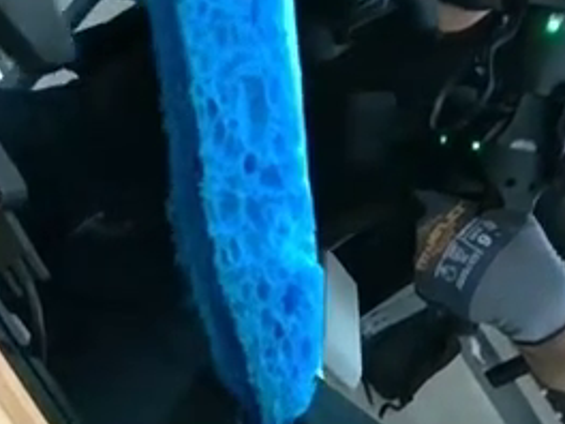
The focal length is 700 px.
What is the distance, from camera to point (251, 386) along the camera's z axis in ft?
0.282

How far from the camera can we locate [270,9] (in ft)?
0.287

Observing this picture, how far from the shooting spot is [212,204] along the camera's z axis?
0.285ft

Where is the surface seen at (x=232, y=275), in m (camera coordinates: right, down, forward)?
(-0.006, 0.008, 0.086)

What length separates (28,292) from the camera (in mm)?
359

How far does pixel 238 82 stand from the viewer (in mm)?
85

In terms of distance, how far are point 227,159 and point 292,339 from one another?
0.024m

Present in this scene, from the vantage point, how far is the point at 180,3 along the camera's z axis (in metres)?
0.084

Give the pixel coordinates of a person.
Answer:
[512,281]

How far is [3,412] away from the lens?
13.19 inches

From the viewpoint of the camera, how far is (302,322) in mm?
86

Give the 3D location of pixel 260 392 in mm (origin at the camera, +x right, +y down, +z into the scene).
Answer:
(-3, 23, 85)
